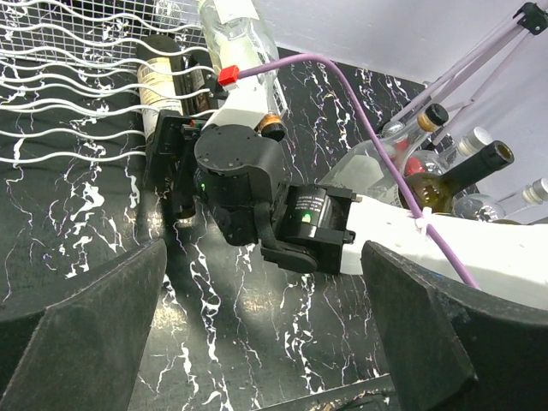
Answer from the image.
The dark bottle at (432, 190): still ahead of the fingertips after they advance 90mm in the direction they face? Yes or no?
yes

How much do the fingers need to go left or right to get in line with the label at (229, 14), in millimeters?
Around 50mm left.

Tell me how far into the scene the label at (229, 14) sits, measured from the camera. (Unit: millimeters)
It's 435mm away.

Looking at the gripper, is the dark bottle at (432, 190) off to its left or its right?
Right, judging by the image.

